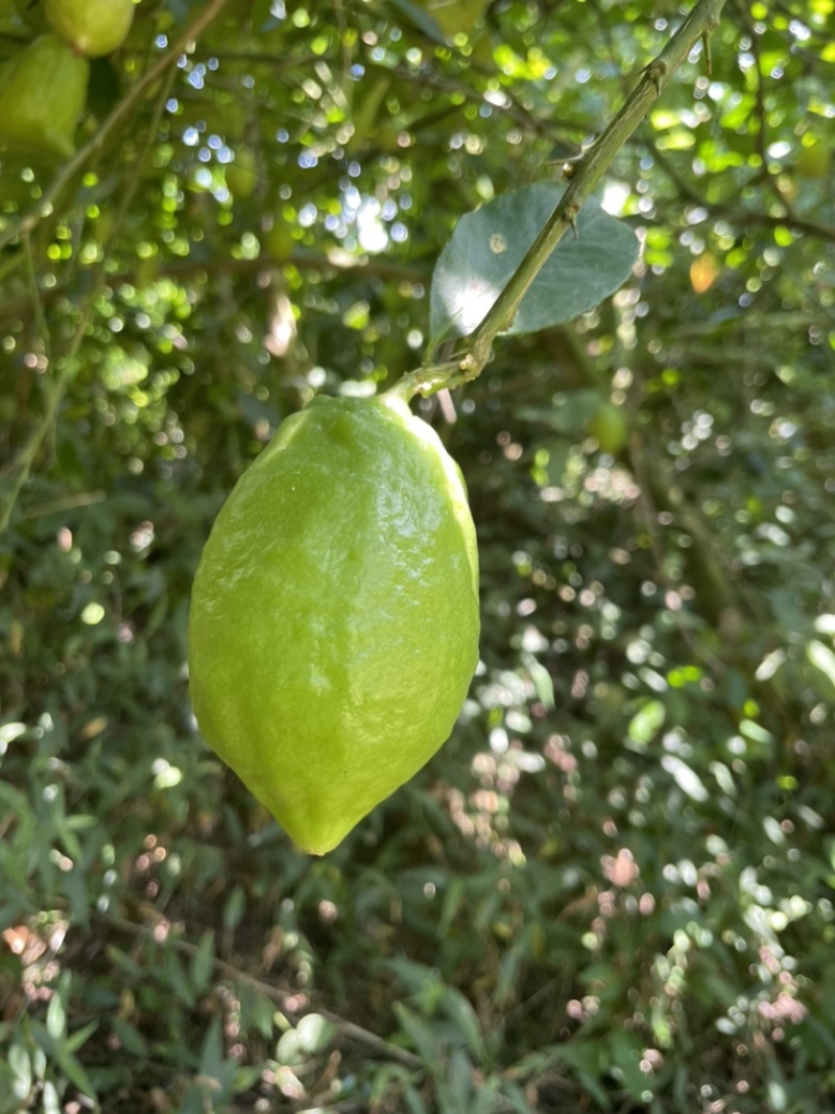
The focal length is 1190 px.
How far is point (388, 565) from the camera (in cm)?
24.4
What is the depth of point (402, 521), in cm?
24.9
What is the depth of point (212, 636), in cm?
24.4
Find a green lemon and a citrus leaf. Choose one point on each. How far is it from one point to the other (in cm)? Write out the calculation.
Green lemon: at (336, 614), depth ≈ 23.8 cm
Citrus leaf: at (507, 246), depth ≈ 28.6 cm
Offset in the image plane ≈ 9.4 cm
Depth offset = 28.6 − 23.8 = 4.8 cm
Total distance = √(offset in the image plane² + depth offset²) = √(9.4² + 4.8²) = 10.6 cm
